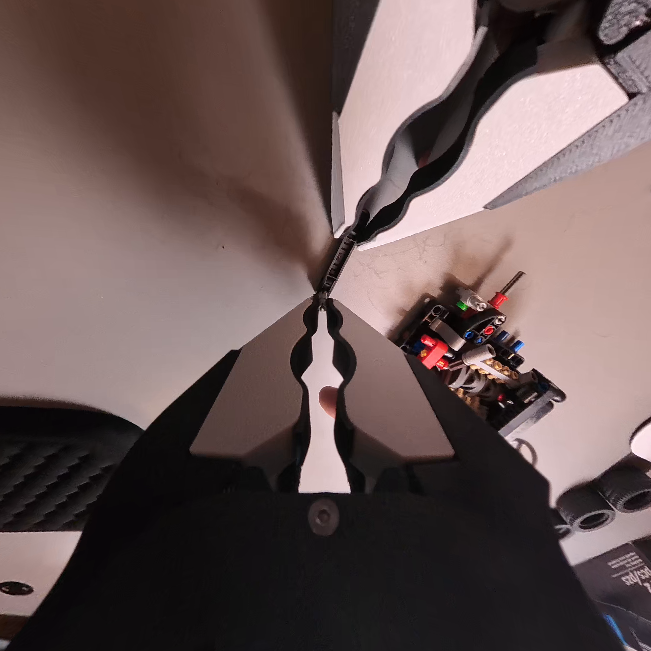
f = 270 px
Operator: Give me the range from the camera to the spot at pixel 512,241. Answer in millimetres.
Robot: approx. 160 mm
Operator: Tell which is farther away: the spot at pixel 469,0 or the spot at pixel 197,80.
Robot: the spot at pixel 197,80
Operator: Camera distance of the spot at pixel 237,338, in millimetres?
Robot: approx. 179 mm
Operator: is the spot at pixel 143,387 further away than 100 mm from cam
Yes or no?
Robot: yes
Operator: Estimate depth: the spot at pixel 71,451. Answer in millimetres.
Robot: approx. 191 mm
Operator: how about the spot at pixel 298,174, is it farther than 300 mm from the camera
Yes or no?
Robot: no
Operator: how far away is the spot at pixel 237,338 from the spot at pixel 512,241
Answer in millimetres.
Robot: approx. 178 mm
